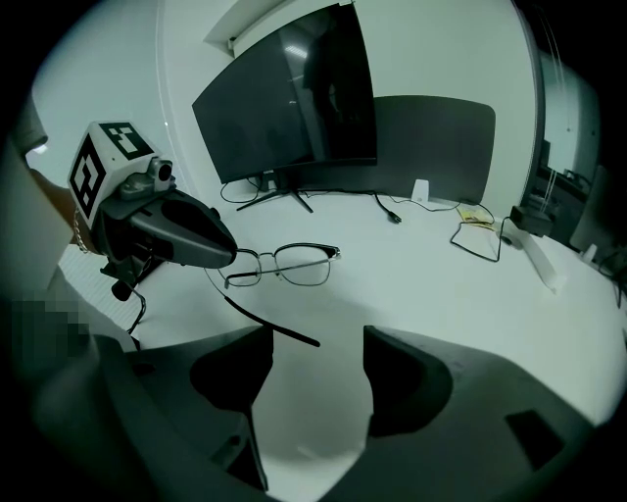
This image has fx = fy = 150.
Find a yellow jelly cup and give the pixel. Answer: I don't see a yellow jelly cup.
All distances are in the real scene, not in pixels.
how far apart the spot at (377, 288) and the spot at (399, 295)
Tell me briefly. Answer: 2.6 cm
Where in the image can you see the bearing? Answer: I can't find the bearing in this picture.
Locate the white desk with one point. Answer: (422, 283)
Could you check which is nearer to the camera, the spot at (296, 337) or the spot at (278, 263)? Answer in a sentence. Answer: I'd say the spot at (296, 337).
